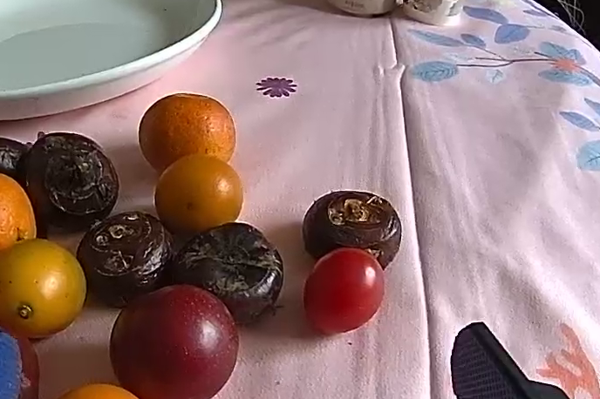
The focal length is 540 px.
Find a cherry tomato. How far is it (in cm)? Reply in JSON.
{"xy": [344, 289], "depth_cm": 18.3}
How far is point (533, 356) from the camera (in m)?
0.176
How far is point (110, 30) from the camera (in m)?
0.418
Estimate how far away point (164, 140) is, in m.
0.245
